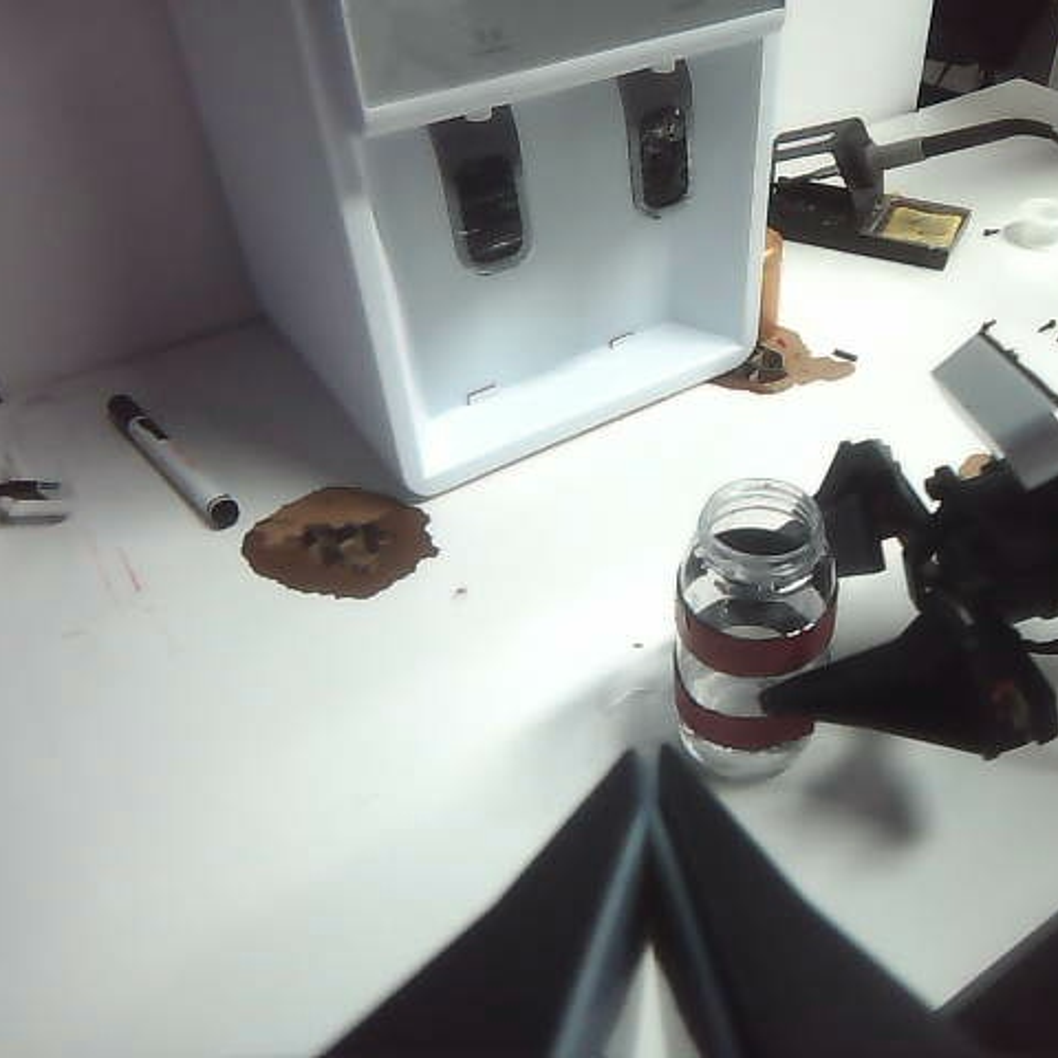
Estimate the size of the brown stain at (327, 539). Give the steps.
Physical size ~ 10.9 cm
Edges: (251, 529), (435, 555)
Size in the image = sqrt((435 - 251)**2 + (555 - 529)**2) = 186 px
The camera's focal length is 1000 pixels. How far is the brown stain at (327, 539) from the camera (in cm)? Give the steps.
Distance from the camera = focal length * physical size / size in the image = 1000 * 10.9 / 186 = 58.6 cm
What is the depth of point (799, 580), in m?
0.367
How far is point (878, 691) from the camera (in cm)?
37.3
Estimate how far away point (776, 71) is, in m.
0.548
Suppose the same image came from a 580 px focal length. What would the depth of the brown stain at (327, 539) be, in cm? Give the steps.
Distance from the camera = focal length * physical size / size in the image = 580 * 10.9 / 186 = 34.0 cm
